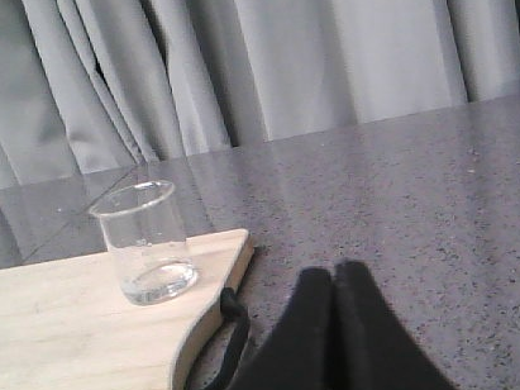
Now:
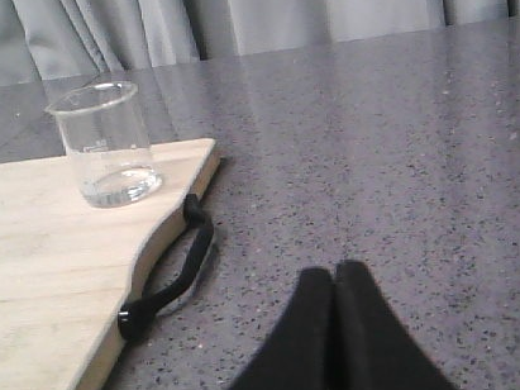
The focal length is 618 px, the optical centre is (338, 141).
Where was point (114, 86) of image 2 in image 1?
[153, 185]
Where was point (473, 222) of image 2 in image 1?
[507, 307]
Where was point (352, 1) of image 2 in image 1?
[375, 84]
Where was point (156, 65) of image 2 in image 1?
[190, 154]
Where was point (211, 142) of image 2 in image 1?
[245, 233]
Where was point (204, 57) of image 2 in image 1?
[235, 144]
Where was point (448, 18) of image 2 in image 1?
[470, 94]
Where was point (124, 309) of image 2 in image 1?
out of view
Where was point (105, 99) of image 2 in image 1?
[145, 199]
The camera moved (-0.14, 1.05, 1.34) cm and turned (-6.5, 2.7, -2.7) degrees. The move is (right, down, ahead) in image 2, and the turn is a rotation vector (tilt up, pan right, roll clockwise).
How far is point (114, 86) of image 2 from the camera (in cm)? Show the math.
In image 1: (153, 185)
Lens distortion: small
With the camera's turn undone = (153, 185) rotated by (6.5, -2.7, 2.7) degrees = (121, 105)
Parallax in y = 105 − 86 = 19 px
Pixels from centre = 105 − 141 = -36 px
Depth = (focal length × move down − pixels from centre × move ahead) / parallax = (618 × 1.05 − (-36) × 1.34) / 19 = (648.9 − (-48.24)) / 19 = 697.14 / 19 = 36.7 cm
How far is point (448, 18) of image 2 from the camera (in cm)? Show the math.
In image 1: (470, 94)
Lens distortion: small
With the camera's turn undone = (470, 94) rotated by (6.5, -2.7, 2.7) degrees = (445, 29)
Parallax in y = 29 − 18 = 11 px
Pixels from centre = 29 − 141 = -112 px
Depth = (focal length × move down − pixels from centre × move ahead) / parallax = (618 × 1.05 − (-112) × 1.34) / 11 = (648.9 − (-150.08)) / 11 = 798.98 / 11 = 72.6 cm
